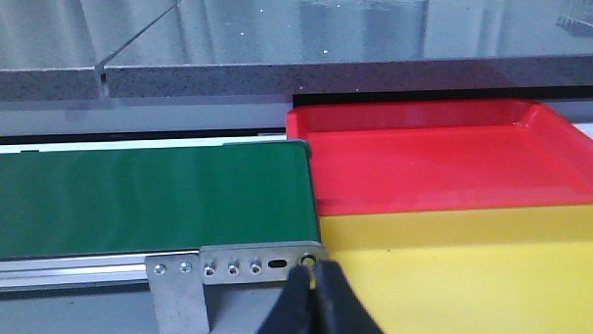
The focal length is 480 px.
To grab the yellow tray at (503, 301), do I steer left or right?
right
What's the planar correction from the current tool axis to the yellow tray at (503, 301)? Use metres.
right 0.135; down 0.141
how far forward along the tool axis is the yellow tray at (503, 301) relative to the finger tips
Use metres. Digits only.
0.198
